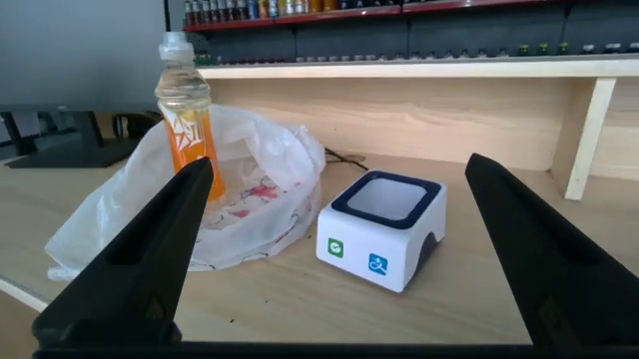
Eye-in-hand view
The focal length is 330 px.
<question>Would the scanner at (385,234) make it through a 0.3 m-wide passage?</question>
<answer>yes</answer>
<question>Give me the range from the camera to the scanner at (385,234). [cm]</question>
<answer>28.2 cm</answer>
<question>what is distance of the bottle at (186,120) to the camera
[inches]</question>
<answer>16.3 in</answer>
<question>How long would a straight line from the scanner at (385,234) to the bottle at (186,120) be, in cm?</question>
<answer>28.9 cm</answer>
